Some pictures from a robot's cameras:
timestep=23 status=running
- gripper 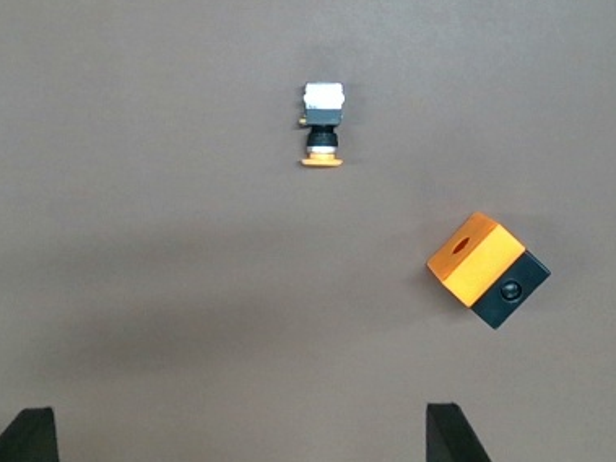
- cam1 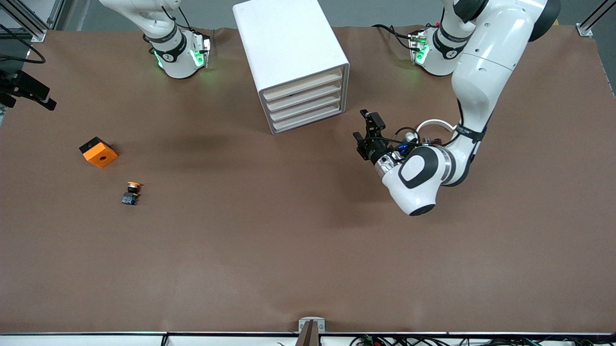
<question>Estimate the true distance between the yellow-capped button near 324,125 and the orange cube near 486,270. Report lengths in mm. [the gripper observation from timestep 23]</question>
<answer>193 mm</answer>
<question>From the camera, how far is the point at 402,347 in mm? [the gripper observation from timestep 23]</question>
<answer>648 mm</answer>
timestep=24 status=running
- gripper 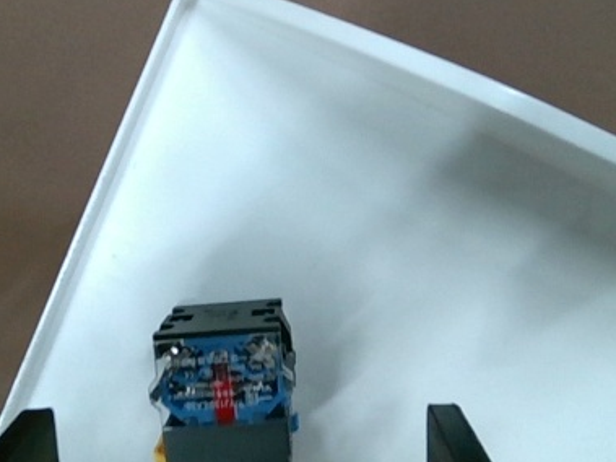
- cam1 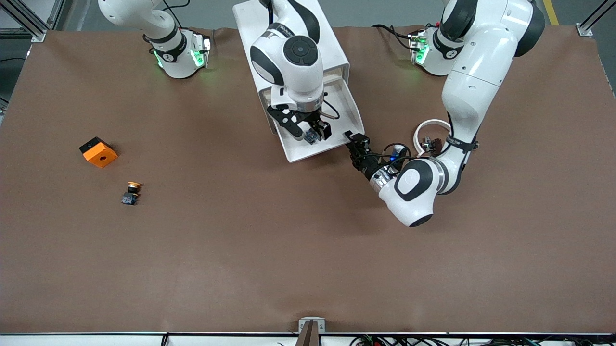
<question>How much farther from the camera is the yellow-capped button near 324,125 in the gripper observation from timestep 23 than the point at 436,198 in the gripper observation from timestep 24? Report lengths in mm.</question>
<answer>377 mm</answer>
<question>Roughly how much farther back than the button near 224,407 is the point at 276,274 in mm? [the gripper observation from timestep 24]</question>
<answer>39 mm</answer>
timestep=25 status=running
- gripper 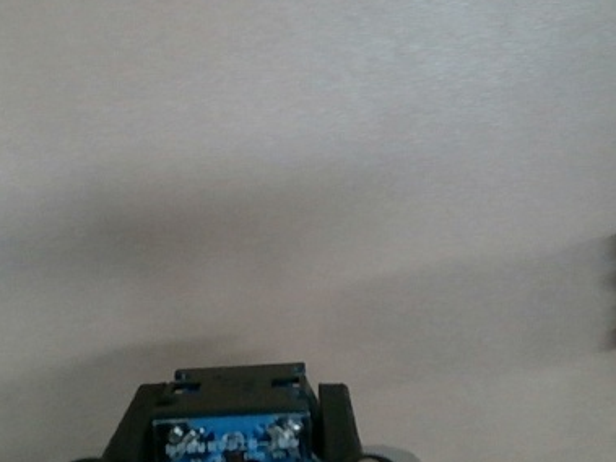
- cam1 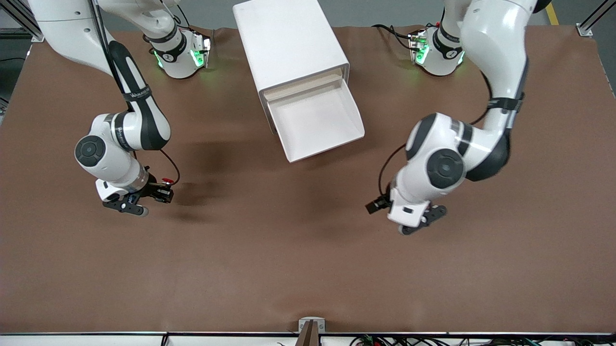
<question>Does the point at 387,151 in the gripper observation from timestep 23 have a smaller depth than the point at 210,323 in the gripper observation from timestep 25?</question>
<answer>no</answer>
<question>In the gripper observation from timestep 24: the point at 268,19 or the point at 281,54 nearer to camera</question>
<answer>the point at 268,19</answer>
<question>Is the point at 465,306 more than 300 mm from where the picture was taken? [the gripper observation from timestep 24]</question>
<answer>no</answer>
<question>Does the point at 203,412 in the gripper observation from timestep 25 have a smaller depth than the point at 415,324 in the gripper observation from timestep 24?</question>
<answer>yes</answer>
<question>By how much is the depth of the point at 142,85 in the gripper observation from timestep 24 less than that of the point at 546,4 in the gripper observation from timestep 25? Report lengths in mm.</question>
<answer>33 mm</answer>
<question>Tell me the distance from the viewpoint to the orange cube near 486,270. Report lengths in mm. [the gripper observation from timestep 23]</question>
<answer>552 mm</answer>
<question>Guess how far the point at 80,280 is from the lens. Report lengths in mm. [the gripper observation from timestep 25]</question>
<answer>217 mm</answer>
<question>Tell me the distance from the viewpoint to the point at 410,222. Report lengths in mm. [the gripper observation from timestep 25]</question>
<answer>216 mm</answer>
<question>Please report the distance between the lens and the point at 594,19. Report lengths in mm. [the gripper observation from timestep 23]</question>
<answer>586 mm</answer>
